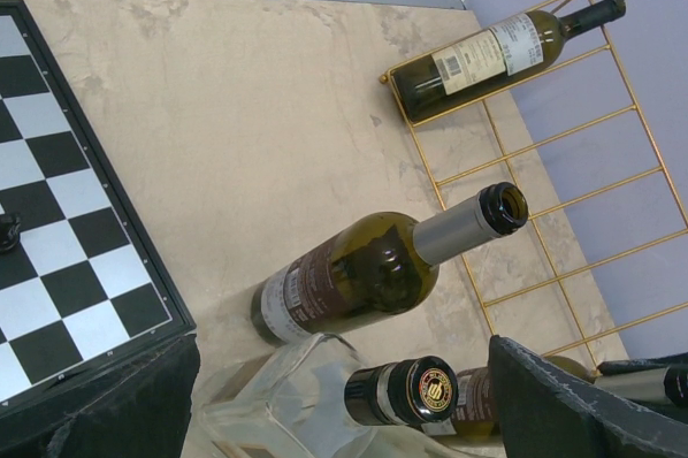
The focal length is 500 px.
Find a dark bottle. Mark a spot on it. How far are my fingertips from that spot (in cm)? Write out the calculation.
Where the fingertips would meet: at (342, 344), depth: about 14.8 cm
Dark bottle: at (514, 48), depth: about 59.9 cm
Forward = object depth - fingertip depth = 59.9 - 14.8 = 45.1 cm
Right of the fingertips: about 18.6 cm
Down from the fingertips: about -28.5 cm
Distance = sqrt(forward^2 + right^2 + down^2) = sqrt(45.1^2 + 18.6^2 + (-28.5)^2) = 56.5 cm
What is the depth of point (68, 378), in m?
0.357
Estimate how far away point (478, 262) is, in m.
0.681
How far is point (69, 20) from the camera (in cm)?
45.4
